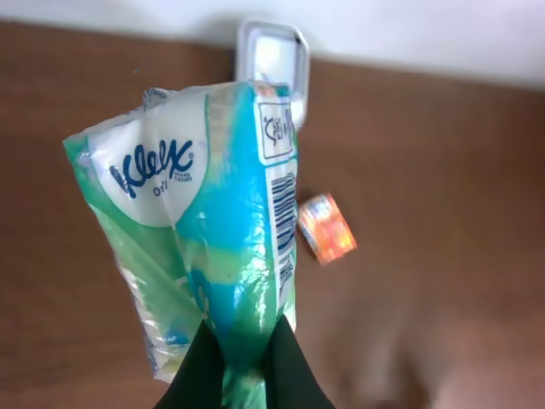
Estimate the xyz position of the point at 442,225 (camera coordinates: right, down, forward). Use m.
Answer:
(0.269, 0.034, 0.605)

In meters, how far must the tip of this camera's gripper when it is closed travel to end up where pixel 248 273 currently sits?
0.023

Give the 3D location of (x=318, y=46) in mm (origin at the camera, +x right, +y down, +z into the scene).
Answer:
(69, -244, 571)

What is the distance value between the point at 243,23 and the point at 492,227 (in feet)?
1.710

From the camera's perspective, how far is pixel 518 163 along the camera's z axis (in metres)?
0.710

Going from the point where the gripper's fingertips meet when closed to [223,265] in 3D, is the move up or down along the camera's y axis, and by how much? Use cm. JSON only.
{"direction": "up", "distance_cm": 2.1}

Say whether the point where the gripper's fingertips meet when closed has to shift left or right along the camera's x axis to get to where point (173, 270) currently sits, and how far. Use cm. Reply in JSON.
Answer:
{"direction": "left", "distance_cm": 1.9}

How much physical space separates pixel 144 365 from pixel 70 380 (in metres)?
0.075

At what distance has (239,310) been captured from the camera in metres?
0.082

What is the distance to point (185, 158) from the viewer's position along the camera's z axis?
80mm

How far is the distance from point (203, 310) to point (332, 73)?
0.573 meters

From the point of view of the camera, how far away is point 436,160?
634 mm

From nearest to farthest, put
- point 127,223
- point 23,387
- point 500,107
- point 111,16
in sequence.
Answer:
point 127,223, point 23,387, point 111,16, point 500,107

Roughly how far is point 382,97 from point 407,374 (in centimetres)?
42.5

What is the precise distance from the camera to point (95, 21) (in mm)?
459

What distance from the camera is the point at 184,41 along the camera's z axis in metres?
0.513

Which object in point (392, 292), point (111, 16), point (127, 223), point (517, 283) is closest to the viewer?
point (127, 223)

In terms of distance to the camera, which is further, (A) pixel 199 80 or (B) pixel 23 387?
(A) pixel 199 80

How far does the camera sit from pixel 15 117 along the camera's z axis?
40.8 centimetres

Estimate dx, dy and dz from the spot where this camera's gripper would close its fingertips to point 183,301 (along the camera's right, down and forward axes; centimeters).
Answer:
(-1.7, -0.7, 0.5)

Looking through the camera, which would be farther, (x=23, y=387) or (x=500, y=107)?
(x=500, y=107)

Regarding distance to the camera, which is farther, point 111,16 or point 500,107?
point 500,107

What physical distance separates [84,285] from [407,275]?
17.24 inches

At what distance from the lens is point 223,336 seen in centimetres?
8.2

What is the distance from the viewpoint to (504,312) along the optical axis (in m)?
0.611

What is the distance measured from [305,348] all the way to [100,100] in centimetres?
40.8

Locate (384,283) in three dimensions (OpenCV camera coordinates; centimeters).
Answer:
(15.9, 11.3, 54.0)
